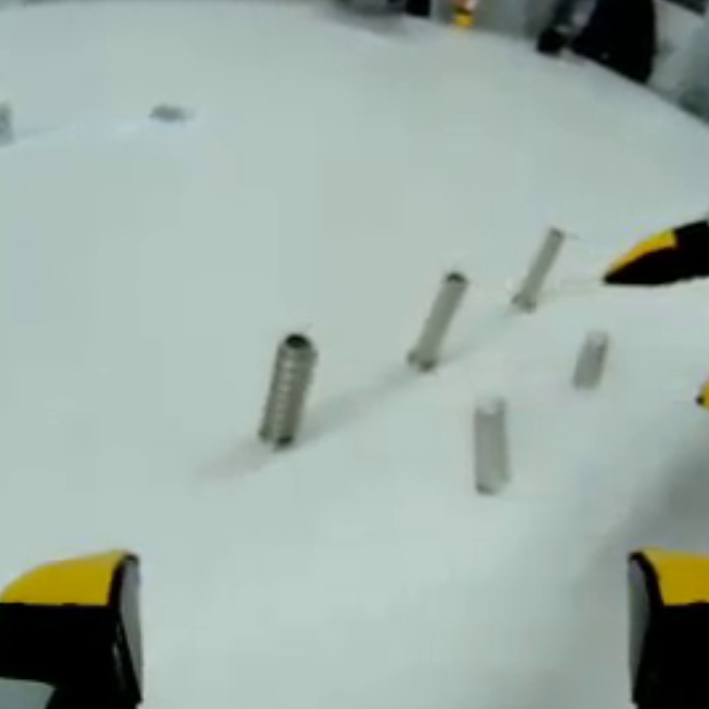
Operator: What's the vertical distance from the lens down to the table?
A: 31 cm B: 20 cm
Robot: B
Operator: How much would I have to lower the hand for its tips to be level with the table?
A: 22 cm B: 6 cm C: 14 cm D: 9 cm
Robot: D
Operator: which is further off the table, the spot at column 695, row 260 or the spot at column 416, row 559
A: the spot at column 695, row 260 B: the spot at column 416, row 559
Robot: A
